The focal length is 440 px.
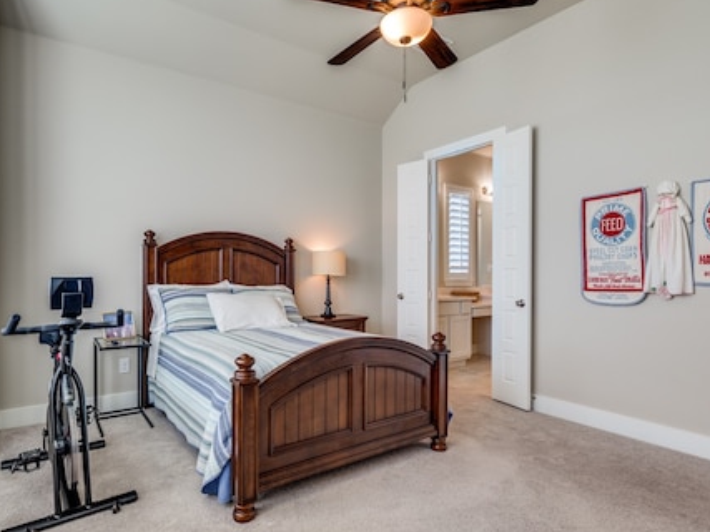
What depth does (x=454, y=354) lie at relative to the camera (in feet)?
18.1

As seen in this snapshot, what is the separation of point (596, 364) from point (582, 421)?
1.51 ft

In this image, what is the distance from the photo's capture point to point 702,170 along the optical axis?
3026 millimetres

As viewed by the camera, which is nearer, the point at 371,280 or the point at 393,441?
the point at 393,441

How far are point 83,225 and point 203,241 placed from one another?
1.00m

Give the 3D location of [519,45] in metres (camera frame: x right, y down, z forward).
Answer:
(1.43, -1.93, 4.04)

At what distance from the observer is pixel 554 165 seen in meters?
3.81

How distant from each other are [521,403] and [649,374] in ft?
3.28

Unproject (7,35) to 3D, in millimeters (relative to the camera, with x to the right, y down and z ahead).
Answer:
(-2671, -1765, 3267)

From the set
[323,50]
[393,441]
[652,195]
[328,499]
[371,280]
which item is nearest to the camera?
[328,499]

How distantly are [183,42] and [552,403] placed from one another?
4.38 metres

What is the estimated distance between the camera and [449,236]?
6.18m

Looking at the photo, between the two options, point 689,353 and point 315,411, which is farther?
point 689,353

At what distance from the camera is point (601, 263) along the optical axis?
349cm

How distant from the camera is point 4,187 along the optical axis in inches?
126

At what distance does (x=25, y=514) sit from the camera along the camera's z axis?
6.60 feet

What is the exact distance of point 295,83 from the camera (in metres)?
4.61

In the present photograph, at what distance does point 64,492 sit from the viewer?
2044mm

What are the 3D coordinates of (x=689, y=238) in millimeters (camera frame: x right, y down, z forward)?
(2176, -175, 3068)

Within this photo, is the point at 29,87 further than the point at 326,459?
Yes

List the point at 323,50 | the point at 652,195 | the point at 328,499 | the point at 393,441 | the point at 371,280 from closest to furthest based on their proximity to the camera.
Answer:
the point at 328,499 < the point at 393,441 < the point at 652,195 < the point at 323,50 < the point at 371,280

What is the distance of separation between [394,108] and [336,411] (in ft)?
13.2

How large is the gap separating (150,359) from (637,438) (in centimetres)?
375
